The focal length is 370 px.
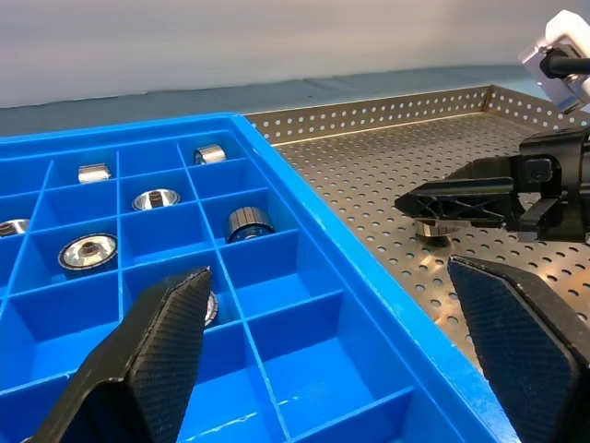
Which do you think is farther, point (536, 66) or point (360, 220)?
point (360, 220)

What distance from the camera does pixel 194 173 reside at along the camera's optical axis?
29.3 cm

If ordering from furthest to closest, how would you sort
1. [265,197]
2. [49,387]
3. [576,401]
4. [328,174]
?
[328,174], [265,197], [49,387], [576,401]

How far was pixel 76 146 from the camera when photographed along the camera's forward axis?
11.45 inches

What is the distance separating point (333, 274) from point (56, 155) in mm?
242

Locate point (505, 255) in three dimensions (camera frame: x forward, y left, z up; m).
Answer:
(0.276, -0.160, -0.024)

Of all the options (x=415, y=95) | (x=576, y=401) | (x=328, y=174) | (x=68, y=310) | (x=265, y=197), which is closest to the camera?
(x=576, y=401)

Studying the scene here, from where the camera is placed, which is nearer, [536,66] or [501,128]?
[536,66]

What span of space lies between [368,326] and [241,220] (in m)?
0.111

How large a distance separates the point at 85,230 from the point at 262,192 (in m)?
0.118

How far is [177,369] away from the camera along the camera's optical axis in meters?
0.077

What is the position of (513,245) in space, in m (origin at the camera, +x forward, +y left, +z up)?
(0.283, -0.170, -0.017)

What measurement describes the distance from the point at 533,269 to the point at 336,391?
0.605 feet

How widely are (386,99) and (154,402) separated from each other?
48.8cm

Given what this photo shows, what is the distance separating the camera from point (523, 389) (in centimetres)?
7.2

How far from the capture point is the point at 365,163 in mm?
417

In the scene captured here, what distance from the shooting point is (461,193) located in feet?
0.877

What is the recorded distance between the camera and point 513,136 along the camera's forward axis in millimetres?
498

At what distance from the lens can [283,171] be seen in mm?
253

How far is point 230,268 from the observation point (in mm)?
220

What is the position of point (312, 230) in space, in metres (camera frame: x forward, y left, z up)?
(0.207, -0.010, -0.004)

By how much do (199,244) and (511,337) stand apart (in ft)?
0.733

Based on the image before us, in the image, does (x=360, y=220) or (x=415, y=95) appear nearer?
(x=360, y=220)
